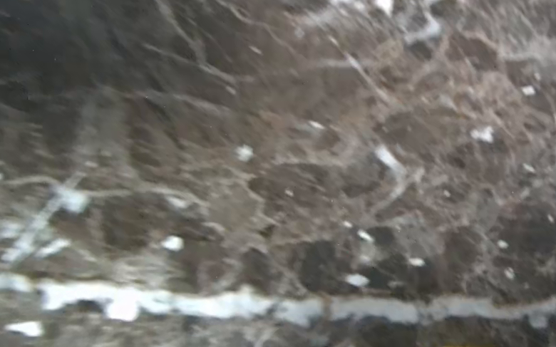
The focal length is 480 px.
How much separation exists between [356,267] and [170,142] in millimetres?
68

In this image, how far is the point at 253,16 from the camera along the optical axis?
0.539 ft

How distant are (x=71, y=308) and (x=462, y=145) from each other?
0.119m

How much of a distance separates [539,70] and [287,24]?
0.265 feet

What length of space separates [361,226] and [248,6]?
3.10 inches

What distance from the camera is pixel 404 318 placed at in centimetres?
12.6

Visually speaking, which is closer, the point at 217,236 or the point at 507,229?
the point at 507,229

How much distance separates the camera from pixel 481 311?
119 millimetres

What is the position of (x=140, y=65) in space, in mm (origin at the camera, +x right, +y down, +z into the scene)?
(-41, -32, 173)

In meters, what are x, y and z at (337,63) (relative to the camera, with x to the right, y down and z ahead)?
(0.019, -0.032, 0.150)

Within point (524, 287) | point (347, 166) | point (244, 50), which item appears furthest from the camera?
point (244, 50)

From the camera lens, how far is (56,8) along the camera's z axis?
189 millimetres

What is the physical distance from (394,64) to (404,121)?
18 mm

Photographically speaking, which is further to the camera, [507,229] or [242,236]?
[242,236]

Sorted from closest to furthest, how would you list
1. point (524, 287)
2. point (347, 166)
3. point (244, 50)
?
1. point (524, 287)
2. point (347, 166)
3. point (244, 50)

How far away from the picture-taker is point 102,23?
0.597ft

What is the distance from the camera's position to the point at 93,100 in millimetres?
175

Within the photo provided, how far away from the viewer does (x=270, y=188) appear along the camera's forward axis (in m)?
0.148

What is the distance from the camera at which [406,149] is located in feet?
0.448

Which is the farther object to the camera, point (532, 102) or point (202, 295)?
point (202, 295)

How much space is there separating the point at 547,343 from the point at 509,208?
0.113ft

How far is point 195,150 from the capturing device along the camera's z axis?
159 mm

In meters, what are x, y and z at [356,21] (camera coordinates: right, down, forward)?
(0.025, -0.045, 0.152)
